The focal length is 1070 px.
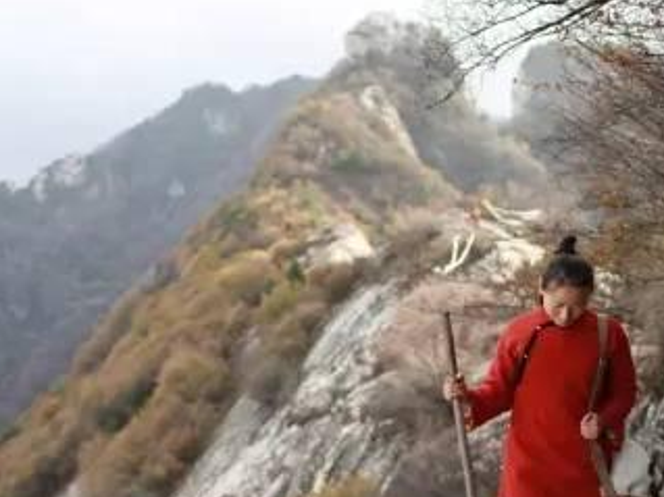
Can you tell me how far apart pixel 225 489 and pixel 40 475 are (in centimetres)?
1043

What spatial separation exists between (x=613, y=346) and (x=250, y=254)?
26457mm

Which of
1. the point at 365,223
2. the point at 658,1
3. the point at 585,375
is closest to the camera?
the point at 585,375

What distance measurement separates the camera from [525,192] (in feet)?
134

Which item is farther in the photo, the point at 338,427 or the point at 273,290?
the point at 273,290

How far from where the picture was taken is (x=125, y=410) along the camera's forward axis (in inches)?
967

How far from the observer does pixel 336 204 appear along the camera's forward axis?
4035 cm

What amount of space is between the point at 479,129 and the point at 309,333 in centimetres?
4552

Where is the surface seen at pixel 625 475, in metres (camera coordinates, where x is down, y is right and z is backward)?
(1.26, 1.61, -6.06)

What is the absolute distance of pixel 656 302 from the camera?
7.87 meters

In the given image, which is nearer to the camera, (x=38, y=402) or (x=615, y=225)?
(x=615, y=225)

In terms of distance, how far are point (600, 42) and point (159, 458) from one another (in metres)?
14.4

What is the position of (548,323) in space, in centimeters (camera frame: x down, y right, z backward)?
(32, 90, -460)

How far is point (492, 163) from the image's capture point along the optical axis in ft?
199

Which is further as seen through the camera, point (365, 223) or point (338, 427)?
point (365, 223)

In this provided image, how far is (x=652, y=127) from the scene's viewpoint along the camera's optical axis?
7.20 m

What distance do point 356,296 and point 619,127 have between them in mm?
12509

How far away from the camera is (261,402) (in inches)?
732

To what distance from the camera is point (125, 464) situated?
64.4 ft

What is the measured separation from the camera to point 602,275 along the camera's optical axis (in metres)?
10.3

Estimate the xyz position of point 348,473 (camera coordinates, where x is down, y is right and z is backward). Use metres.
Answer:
(2.77, 0.20, -13.18)

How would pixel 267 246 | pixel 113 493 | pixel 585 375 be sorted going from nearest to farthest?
1. pixel 585 375
2. pixel 113 493
3. pixel 267 246

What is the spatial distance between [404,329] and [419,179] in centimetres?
2966
